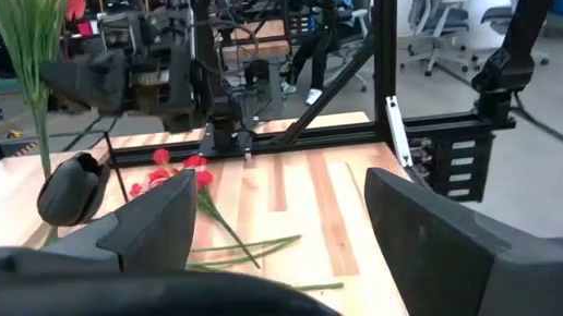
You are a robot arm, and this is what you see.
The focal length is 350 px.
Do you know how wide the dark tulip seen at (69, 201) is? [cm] around 3.3cm
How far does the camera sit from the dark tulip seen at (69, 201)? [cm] around 19.3cm
